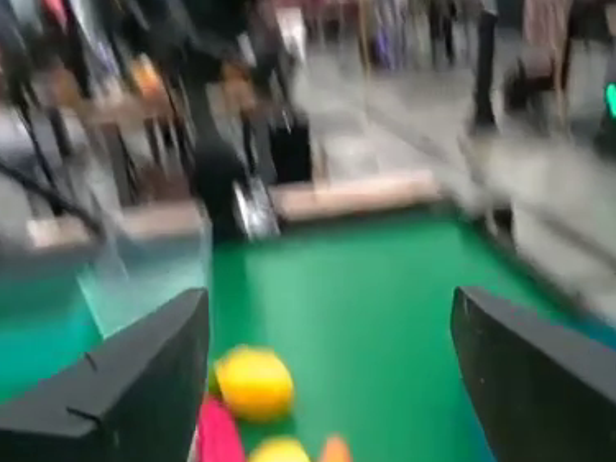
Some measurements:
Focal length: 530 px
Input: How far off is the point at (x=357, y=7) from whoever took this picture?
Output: 5.122 m
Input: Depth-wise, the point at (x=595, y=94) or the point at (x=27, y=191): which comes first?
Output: the point at (x=27, y=191)
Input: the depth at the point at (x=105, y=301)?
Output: 0.593 m
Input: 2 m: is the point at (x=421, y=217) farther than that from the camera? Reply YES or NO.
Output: NO
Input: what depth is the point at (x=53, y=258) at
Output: 0.701 m
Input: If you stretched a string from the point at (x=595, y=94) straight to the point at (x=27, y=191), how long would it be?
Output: 4.075 m
